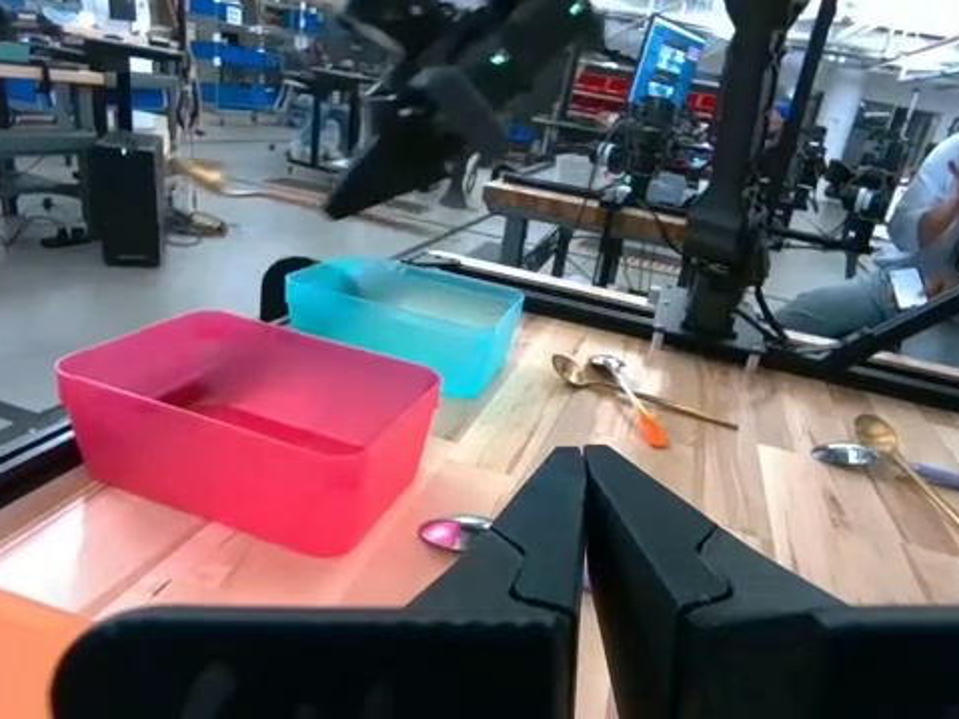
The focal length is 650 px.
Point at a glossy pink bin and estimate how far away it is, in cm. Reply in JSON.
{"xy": [305, 465], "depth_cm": 31.4}
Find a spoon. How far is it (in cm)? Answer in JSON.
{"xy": [877, 437], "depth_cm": 57.2}
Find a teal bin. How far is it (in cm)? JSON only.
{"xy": [385, 309], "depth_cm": 52.6}
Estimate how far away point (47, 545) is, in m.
0.31
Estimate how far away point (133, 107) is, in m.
3.83
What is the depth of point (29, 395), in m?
1.96
